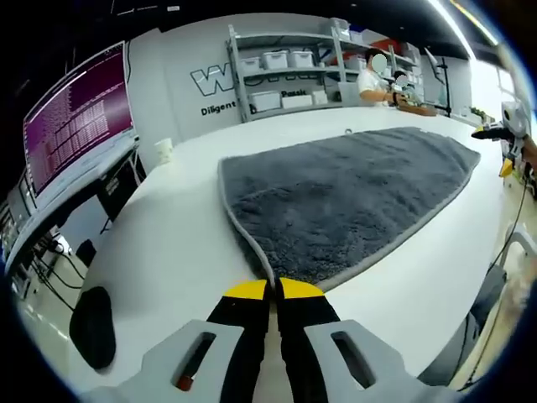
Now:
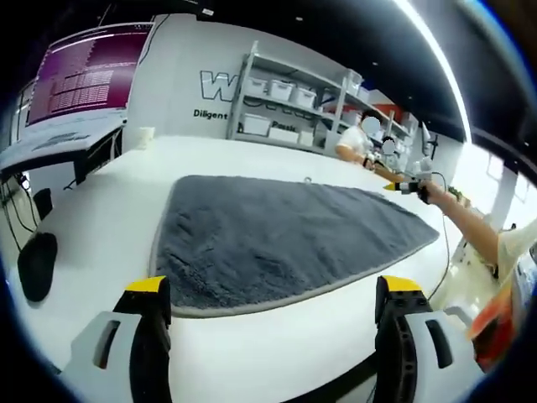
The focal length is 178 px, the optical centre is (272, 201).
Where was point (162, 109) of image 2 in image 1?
[170, 121]
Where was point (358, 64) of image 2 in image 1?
[336, 11]
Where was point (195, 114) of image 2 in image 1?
[204, 113]
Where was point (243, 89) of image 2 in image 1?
[240, 72]
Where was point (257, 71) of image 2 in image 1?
[245, 52]
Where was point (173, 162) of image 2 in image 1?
[205, 159]
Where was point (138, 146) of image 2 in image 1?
[160, 161]
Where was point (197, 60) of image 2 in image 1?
[182, 64]
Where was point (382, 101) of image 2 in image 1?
[376, 38]
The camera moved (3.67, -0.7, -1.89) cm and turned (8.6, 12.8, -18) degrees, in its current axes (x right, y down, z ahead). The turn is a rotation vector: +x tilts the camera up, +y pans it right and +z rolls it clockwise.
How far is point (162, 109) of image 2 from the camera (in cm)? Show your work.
Match in image 1: (170, 121)
Lens distortion: too large to triangulate
Depth ≈ 194.2 cm
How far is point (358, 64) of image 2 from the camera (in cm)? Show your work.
Match in image 1: (336, 11)
Lens distortion: too large to triangulate
Depth ≈ 250.5 cm
